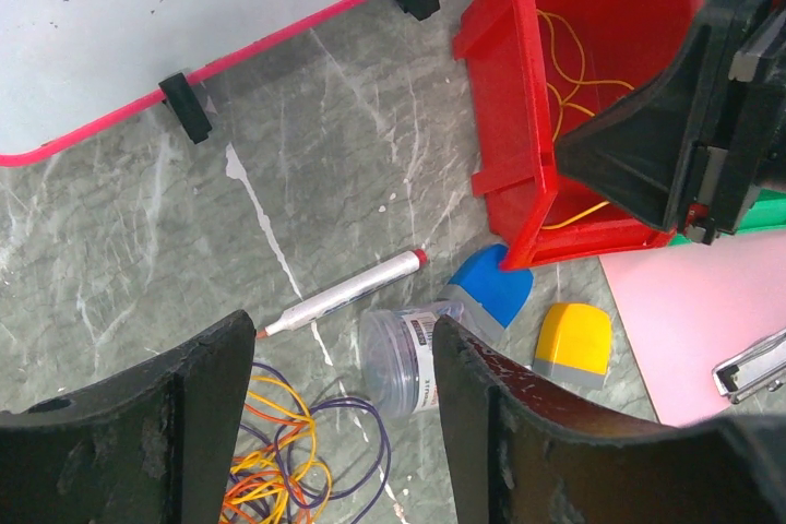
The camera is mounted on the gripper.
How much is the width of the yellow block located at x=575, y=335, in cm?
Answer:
4.6 cm
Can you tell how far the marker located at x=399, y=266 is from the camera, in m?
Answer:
0.286 m
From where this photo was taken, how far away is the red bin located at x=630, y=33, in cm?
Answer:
30.1 cm
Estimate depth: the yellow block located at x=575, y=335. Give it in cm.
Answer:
30.2 cm
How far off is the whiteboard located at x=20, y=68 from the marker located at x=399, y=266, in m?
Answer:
0.208 m
